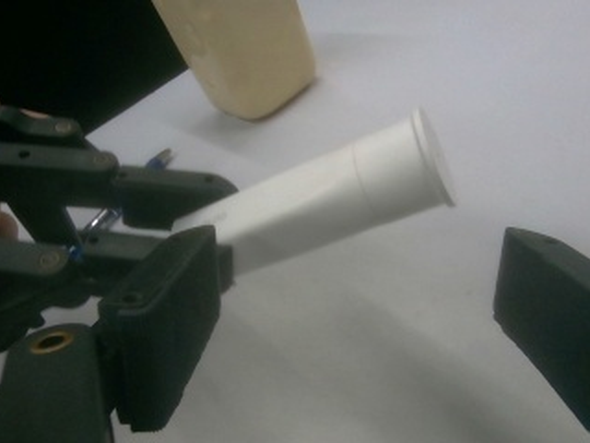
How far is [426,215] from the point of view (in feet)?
0.648

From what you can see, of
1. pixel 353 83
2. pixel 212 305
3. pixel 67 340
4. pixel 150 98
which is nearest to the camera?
pixel 67 340

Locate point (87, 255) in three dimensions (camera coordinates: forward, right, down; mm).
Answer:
(111, -56, 9)

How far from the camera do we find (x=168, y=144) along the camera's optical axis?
36.3cm

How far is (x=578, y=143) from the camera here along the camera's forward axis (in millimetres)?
193

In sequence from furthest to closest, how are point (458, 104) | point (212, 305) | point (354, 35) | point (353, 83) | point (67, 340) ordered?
point (354, 35) → point (353, 83) → point (458, 104) → point (212, 305) → point (67, 340)

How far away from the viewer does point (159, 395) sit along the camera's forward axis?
0.223ft

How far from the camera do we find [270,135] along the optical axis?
1.014 feet

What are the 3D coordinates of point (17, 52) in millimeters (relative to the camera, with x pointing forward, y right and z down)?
(551, -366, -224)

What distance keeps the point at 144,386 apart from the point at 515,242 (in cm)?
8.0

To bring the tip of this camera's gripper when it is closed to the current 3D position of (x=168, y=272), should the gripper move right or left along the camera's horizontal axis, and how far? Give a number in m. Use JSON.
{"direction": "left", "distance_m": 0.039}

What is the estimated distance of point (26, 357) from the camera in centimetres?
6.0

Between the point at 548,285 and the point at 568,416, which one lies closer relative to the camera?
the point at 548,285

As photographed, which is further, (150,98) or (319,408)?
(150,98)

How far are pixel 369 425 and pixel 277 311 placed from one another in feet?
0.225

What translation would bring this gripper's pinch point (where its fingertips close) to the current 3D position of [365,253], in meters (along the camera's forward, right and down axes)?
(0.083, 0.019, 0.009)

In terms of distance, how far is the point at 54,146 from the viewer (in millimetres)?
140

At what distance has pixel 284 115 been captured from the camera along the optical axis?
324 millimetres

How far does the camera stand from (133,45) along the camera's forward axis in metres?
0.617

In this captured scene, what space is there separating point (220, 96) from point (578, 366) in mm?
313

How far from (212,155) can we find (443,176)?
0.252 meters

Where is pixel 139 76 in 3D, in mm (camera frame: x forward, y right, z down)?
(640, -242, -226)

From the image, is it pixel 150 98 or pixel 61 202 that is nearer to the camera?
pixel 61 202

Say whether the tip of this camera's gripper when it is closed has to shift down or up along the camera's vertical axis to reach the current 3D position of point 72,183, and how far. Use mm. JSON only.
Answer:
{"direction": "up", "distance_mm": 19}

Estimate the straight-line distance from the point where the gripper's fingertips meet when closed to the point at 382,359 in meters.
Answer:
0.067

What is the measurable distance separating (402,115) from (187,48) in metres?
0.172

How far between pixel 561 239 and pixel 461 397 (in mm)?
81
